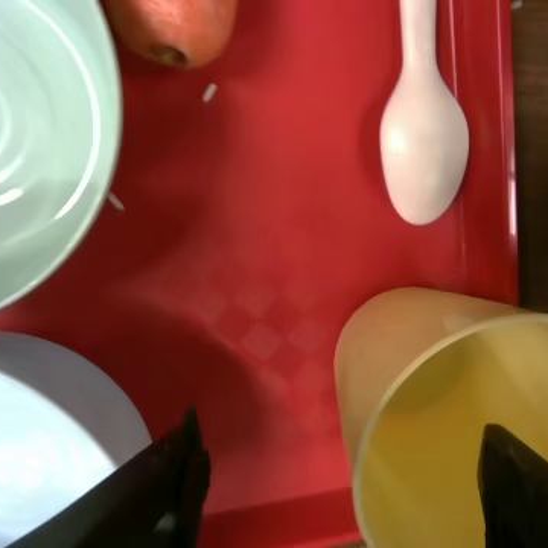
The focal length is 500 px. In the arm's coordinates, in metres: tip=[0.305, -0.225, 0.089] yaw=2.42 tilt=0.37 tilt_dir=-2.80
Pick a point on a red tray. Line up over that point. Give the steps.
Red tray: at (206, 294)
Going straight down, the gripper lands at: (294, 330)
Gap right in the picture ≈ -0.032 m
Gap up in the picture ≈ 0.014 m
Picture right, in the arm's axes = (cos(yaw), sin(yaw)) = (cos(2.42), sin(2.42)) = (-0.751, 0.661)
Picture up, in the arm's axes = (-sin(yaw), cos(yaw)) = (-0.661, -0.751)
Move = gap right × picture right + gap up × picture up = -0.032 × (-0.751, 0.661) + 0.014 × (-0.661, -0.751) = (0.015, -0.032) m
Target = tip + move = (0.305, -0.225) + (0.015, -0.032) = (0.320, -0.257) m
Length of the move = √(0.015² + (-0.032)²) = 0.035 m
Already lined up (within 0.02 m)? 0.035 ≥ 0.02, so no
